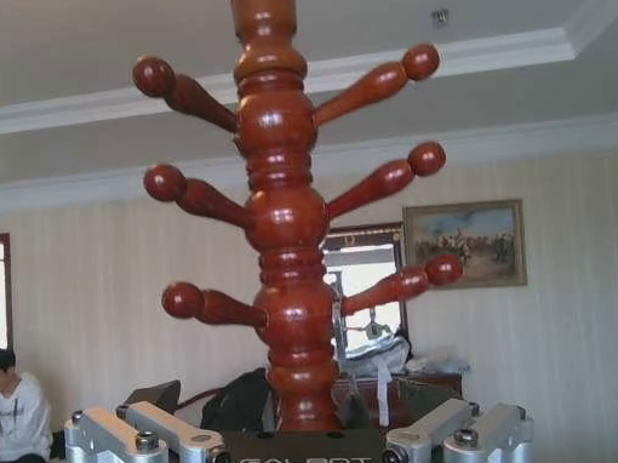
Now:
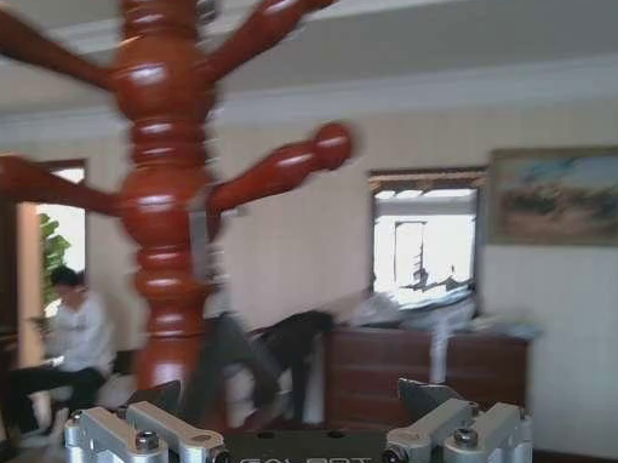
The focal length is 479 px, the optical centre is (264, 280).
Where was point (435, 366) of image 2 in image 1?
[383, 408]
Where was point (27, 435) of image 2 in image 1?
out of view
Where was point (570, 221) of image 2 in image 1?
[475, 266]
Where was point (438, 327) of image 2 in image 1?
[380, 372]
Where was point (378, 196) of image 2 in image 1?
hidden
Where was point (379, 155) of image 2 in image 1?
hidden
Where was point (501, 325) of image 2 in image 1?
[432, 364]
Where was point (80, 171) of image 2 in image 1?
[0, 247]
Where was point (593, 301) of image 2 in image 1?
[503, 334]
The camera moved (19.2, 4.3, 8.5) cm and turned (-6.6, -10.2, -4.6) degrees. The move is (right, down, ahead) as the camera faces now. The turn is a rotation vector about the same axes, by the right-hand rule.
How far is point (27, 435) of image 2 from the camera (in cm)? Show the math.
Same point in image 1: out of view, so can't triangulate
Depth by eye ~ 320.5 cm
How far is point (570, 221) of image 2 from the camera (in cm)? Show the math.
Same point in image 1: (475, 266)
Lens distortion: small
With the camera's turn undone = (475, 266) rotated by (6.6, 10.2, 4.6) degrees = (592, 229)
Shift in x = 592 - 570 = 22 px
Pixels from centre = 592 - 264 = 328 px
Depth = (focal length * move right - pixels from centre * move ahead) / shift = (479 * 19.2 - 328 * 8.5) / 22 = (9196.8 - 2788) / 22 = 6408.8 / 22 = 291.3 cm
